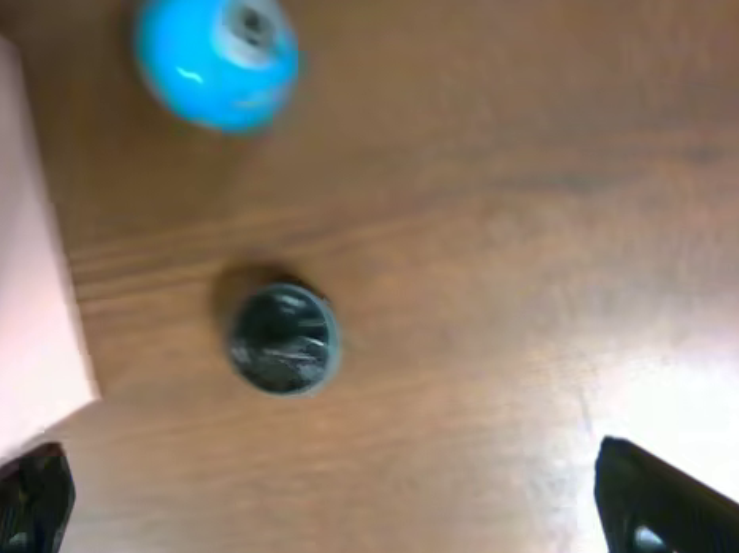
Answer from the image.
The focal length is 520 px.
the blue ball seen at <218, 59>/the dark round disc seen at <284, 336> closer to camera - The blue ball.
width (the dark round disc seen at <284, 336>) - 2 inches.
the blue ball seen at <218, 59> to the dark round disc seen at <284, 336> dist - 5 inches.
